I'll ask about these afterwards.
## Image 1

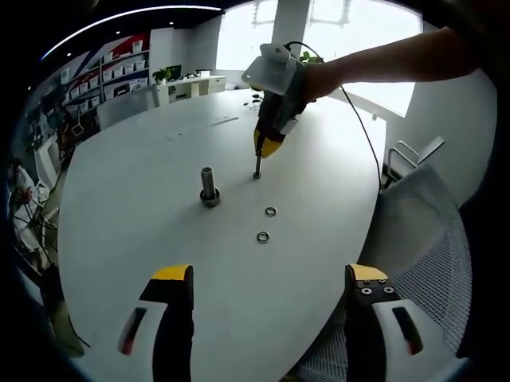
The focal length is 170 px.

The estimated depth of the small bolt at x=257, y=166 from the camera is 33.6 centimeters.
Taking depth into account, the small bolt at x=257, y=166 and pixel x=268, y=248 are 17.0 centimeters apart.
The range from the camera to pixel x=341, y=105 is 140.6 centimeters.
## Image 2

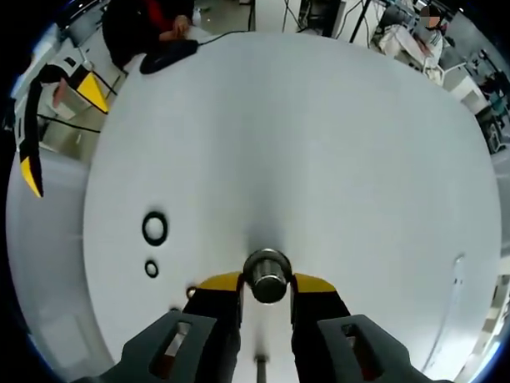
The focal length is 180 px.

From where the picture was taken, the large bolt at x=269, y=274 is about 8.7 centimeters away.
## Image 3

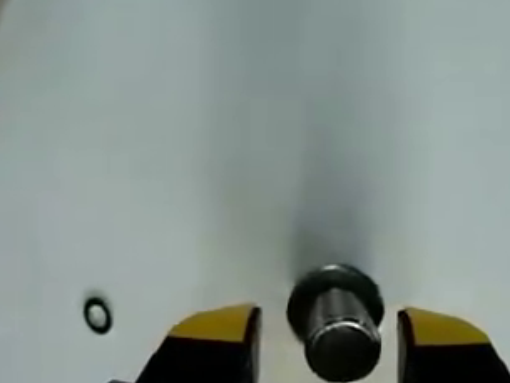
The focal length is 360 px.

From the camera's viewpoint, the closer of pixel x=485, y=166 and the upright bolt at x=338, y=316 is the upright bolt at x=338, y=316.
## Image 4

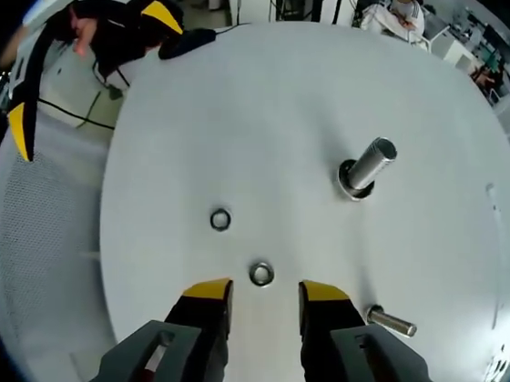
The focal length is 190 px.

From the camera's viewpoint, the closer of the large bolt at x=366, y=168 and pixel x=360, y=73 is the large bolt at x=366, y=168.
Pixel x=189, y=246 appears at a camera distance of 14.9 centimeters.
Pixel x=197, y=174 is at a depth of 17.1 centimeters.
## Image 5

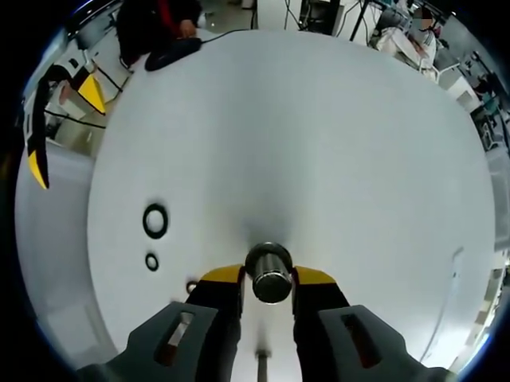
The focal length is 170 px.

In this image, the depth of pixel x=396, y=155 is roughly 15.0 centimeters.
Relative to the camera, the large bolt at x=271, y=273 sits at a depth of 7.1 centimeters.
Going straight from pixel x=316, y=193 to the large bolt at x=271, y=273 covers 9.2 centimeters.
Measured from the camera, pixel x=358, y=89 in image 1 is 182.4 centimeters away.
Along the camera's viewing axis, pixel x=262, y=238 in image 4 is 14.8 centimeters out.
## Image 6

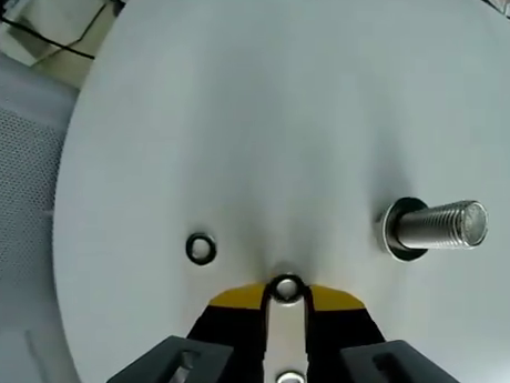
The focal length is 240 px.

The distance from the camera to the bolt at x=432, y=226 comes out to 7.5 centimeters.
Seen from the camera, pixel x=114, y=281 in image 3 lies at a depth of 16.3 centimeters.
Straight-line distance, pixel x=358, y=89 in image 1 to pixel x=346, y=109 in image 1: 112.4 centimeters.
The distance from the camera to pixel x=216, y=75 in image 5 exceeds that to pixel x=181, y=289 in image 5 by 5.0 centimeters.
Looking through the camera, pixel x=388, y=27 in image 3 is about 15.4 centimeters away.
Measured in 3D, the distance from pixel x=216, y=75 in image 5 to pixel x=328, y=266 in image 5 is 25.4 centimeters.
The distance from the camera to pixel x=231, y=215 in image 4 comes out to 15.6 centimeters.
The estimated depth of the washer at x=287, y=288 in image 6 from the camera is 12.3 centimeters.
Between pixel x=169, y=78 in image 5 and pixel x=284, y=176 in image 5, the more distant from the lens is pixel x=169, y=78 in image 5.
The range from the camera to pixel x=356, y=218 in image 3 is 14.5 centimeters.
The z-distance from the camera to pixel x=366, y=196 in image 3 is 14.6 centimeters.
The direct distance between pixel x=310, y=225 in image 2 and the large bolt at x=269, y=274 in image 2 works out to 7.8 centimeters.
